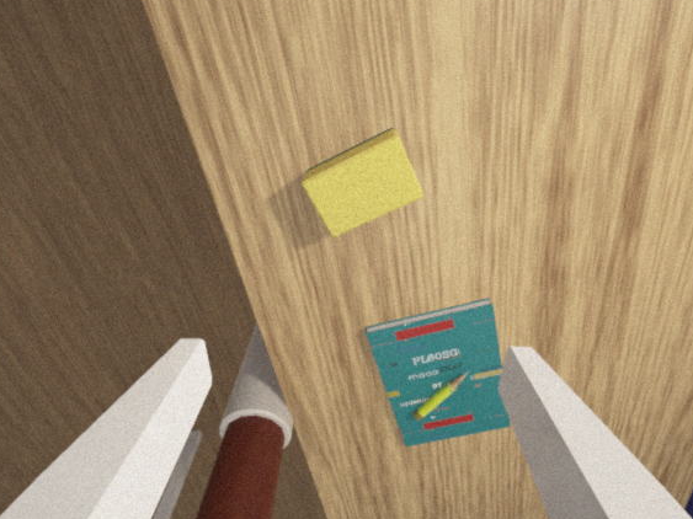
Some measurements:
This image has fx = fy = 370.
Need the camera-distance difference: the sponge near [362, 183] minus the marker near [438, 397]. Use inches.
-5.7in
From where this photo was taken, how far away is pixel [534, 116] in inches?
12.0in
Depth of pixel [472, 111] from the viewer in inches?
11.9in
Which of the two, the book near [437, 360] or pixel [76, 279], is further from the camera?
pixel [76, 279]
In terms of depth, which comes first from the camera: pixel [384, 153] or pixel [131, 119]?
pixel [384, 153]
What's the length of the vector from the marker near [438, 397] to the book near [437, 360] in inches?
2.0in
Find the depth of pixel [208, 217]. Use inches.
45.4in
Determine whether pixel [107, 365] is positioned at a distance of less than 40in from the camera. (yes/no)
no
